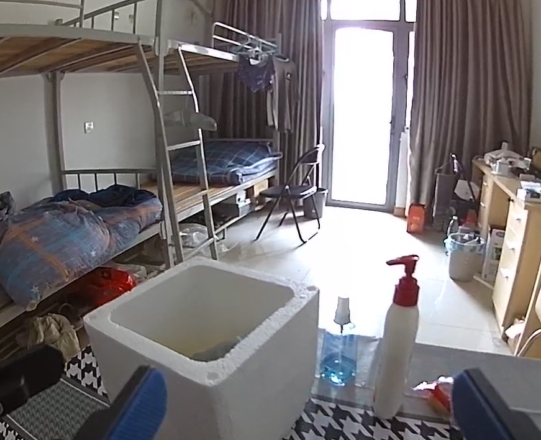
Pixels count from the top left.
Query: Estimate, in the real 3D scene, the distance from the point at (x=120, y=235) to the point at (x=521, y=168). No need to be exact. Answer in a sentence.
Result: It comes to 2.7 meters.
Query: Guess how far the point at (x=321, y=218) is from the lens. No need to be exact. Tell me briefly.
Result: Close to 3.7 meters.
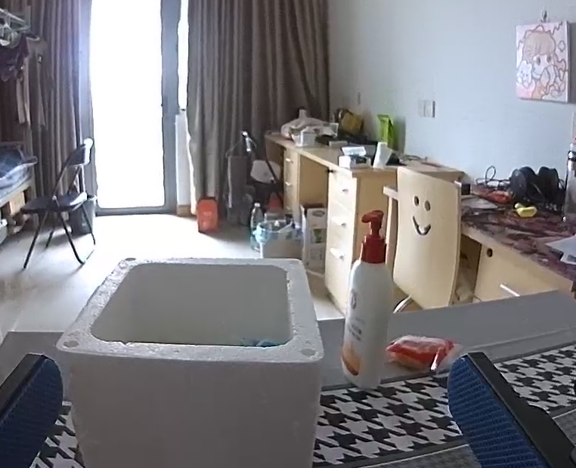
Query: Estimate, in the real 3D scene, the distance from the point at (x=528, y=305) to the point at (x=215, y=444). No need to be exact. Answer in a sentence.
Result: It comes to 0.6 meters.
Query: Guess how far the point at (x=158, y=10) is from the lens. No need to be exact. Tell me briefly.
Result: Close to 3.5 meters.
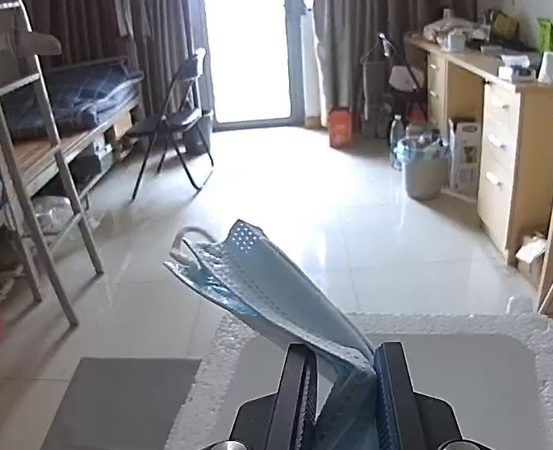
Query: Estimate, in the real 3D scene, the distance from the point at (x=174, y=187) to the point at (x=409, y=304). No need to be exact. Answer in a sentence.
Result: It comes to 1.7 meters.
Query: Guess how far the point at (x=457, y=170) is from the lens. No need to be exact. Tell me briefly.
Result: Close to 2.4 meters.
